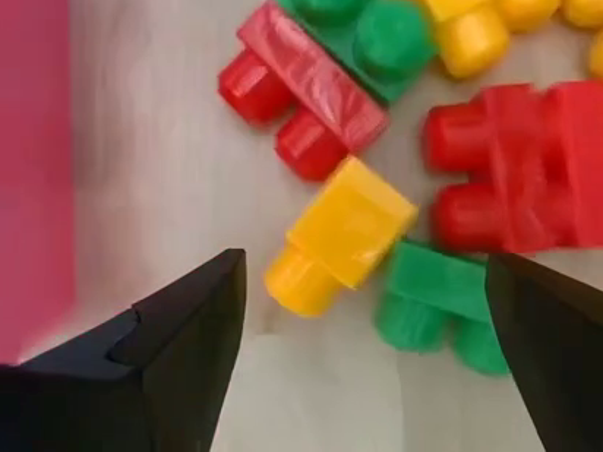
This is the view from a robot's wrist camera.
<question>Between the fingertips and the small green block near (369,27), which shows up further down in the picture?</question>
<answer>The fingertips are further down in the picture.</answer>
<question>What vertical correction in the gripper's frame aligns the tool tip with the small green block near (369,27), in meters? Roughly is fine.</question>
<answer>The up/down move of the end effector in its own frame that lines it up with the small green block near (369,27) is 0.05 m up.</answer>
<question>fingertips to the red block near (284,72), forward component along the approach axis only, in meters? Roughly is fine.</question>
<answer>Along the tool axis, the red block near (284,72) sits beyond the tool tip by 0.08 m.</answer>
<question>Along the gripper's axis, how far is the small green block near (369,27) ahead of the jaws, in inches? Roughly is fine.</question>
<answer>Depth-wise, along the approach, the small green block near (369,27) lies in front of the fingers by 3 in.</answer>
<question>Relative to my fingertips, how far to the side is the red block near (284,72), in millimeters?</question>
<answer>Seen from the wrist camera, the red block near (284,72) is offset from the fingertips by 26 mm left.</answer>
